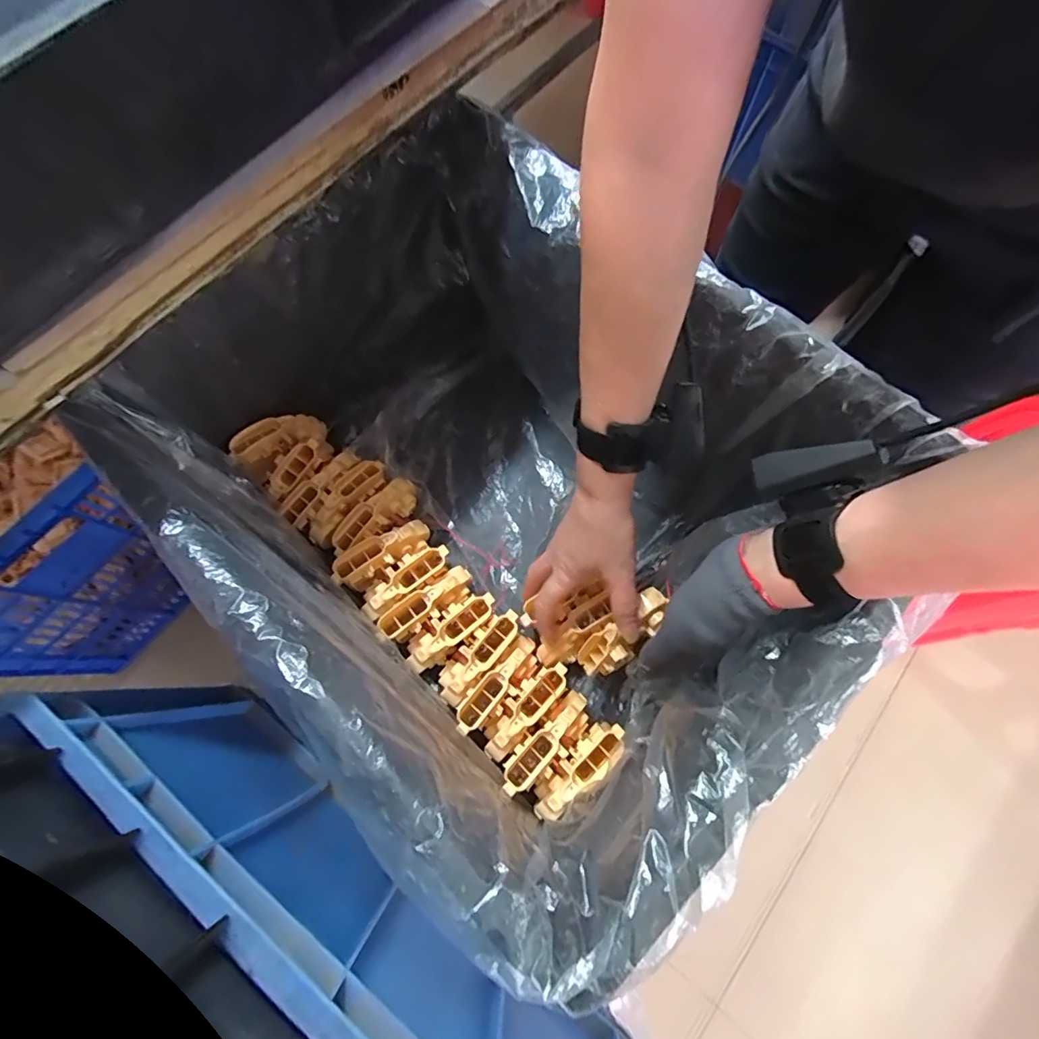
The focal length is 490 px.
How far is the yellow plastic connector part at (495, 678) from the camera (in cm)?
45.7
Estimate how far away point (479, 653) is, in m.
0.45
